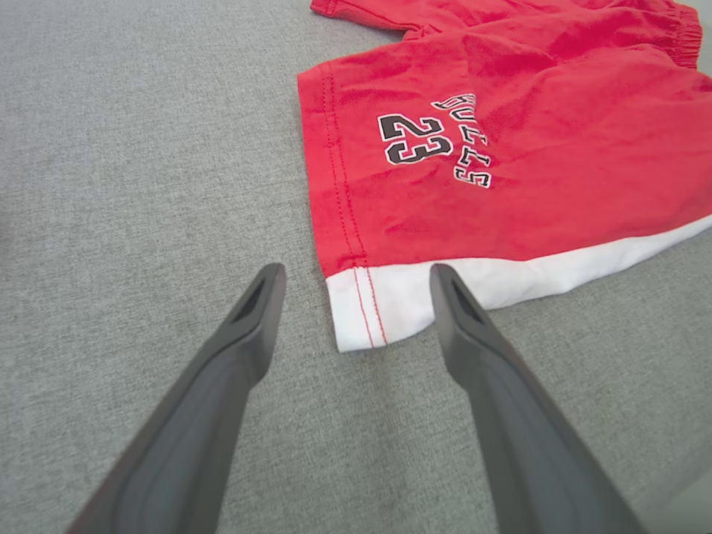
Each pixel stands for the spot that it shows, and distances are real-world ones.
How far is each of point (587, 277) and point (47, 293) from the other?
21.7cm

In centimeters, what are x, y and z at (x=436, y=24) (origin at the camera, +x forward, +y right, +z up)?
(24.2, 5.6, 16.9)

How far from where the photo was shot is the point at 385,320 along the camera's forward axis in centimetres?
13.0

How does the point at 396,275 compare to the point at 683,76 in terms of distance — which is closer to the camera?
the point at 396,275

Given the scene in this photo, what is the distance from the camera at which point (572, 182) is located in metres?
0.185

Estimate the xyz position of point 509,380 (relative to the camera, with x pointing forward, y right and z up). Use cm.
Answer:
(7.2, 3.0, -2.2)

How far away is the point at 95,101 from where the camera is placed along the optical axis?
0.552ft

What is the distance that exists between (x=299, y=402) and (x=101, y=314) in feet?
0.244

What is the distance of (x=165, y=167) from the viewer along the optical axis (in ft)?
0.502

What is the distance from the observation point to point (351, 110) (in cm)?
17.9

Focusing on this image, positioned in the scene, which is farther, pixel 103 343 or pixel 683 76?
pixel 683 76

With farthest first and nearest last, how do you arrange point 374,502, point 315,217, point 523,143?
1. point 523,143
2. point 315,217
3. point 374,502

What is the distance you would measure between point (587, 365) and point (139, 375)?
0.553ft

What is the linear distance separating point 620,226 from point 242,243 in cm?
17.7

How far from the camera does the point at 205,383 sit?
0.070 m

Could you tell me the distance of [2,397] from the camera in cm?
10.4

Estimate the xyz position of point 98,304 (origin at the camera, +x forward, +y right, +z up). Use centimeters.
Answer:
(12.1, -9.0, -1.3)

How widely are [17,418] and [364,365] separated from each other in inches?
4.32

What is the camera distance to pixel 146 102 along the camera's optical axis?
6.79 inches

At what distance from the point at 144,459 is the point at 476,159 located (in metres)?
0.174

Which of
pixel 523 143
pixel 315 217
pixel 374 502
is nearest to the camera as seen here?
pixel 374 502

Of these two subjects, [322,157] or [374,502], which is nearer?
[374,502]

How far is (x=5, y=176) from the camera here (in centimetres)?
13.9
